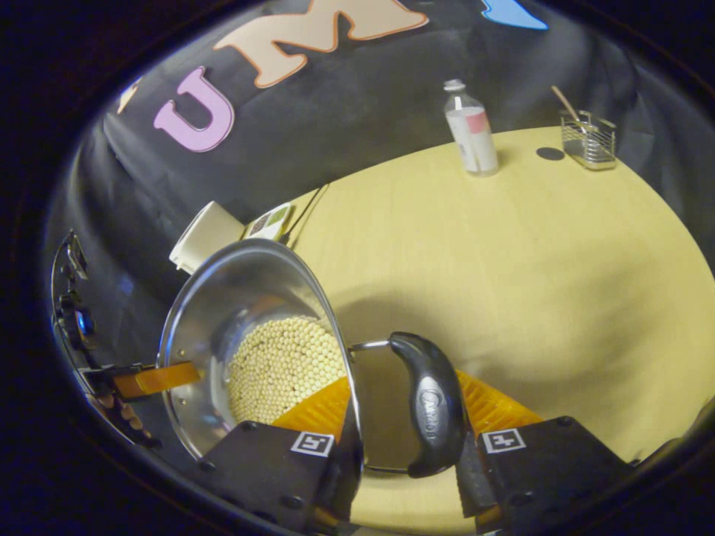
Comparing the spot at (480,335) with the spot at (400,300), the object at greater depth is the spot at (400,300).
From where the picture was taken, the spot at (553,147) is about 27.4 cm away.
Measured in 3D, the distance from the spot at (400,300) to the spot at (541,258) is 17.7 cm.
Looking through the camera, the spot at (455,170) is about 36.6 cm away.
The image puts the spot at (515,211) at a depth of 25.8 cm.
From the lens, the spot at (468,265) is about 25.5 cm away.
The distance of the spot at (480,335) from the spot at (553,147) is about 41.4 cm.
From the lens, the spot at (541,258) is about 20.6 cm away.
